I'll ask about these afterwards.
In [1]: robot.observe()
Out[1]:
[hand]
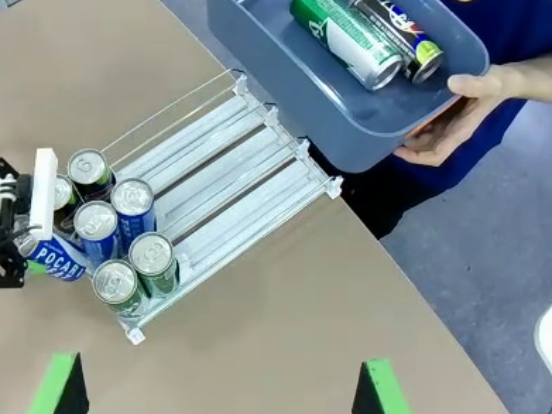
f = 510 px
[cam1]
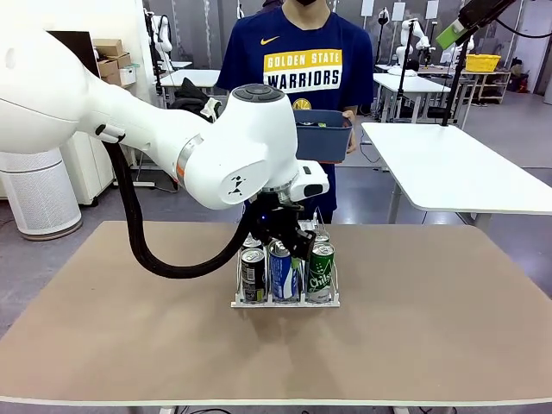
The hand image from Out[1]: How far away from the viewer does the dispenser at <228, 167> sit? Around 767 mm
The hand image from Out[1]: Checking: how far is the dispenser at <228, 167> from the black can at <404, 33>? Around 353 mm
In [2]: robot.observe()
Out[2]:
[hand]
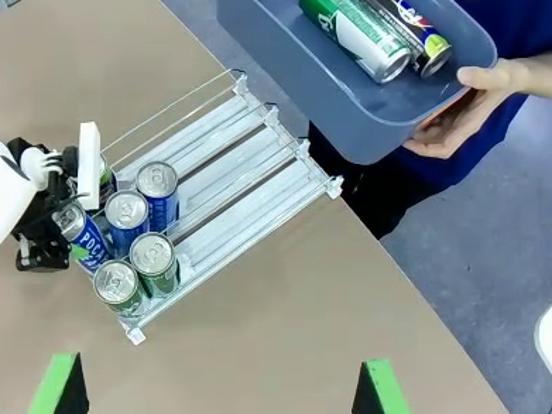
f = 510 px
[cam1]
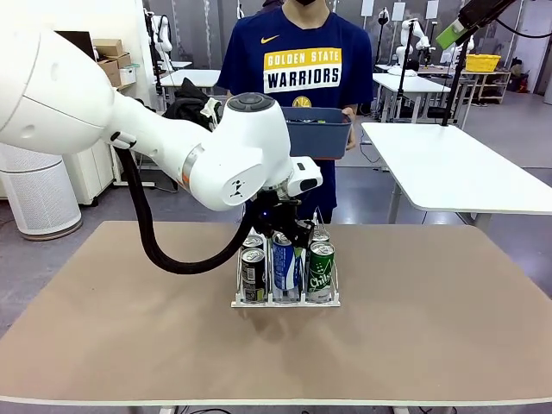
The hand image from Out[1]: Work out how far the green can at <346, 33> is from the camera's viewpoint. Around 523 mm
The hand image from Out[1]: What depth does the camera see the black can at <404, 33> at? Around 515 mm
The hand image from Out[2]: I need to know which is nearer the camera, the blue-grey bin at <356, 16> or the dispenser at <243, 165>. The blue-grey bin
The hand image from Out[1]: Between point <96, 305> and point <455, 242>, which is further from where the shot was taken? Point <455, 242>
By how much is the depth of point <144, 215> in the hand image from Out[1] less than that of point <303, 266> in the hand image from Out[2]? 136 mm
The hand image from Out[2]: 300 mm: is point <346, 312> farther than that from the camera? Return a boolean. True
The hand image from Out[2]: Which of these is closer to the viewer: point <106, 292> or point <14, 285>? Point <106, 292>
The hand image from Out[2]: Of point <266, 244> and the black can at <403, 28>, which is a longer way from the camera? Point <266, 244>
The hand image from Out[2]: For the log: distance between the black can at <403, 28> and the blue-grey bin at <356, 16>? Around 53 mm
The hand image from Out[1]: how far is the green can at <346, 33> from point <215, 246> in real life Around 351 mm
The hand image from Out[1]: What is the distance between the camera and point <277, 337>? Around 685 mm
